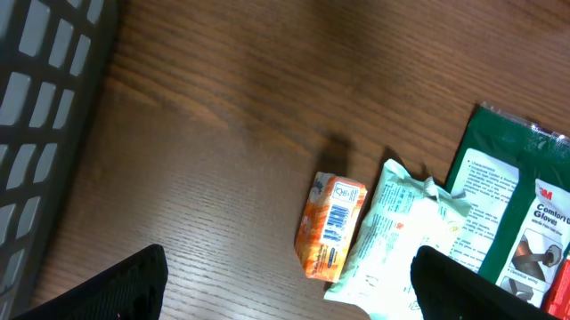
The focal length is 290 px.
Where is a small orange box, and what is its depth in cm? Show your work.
Pixel: (337, 195)
Edges: (311, 277), (342, 178)
Size in the image = sqrt((342 - 311)^2 + (277 - 178)^2) = 104 px
Actual size ≈ 7.4 cm
Depth = focal length * actual size / size in the image = 290 * 7.4 / 104 = 20.6 cm
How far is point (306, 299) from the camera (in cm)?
25.7
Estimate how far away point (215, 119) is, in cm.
24.5
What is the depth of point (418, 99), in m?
0.264
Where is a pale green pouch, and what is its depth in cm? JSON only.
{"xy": [414, 219], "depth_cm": 23.4}
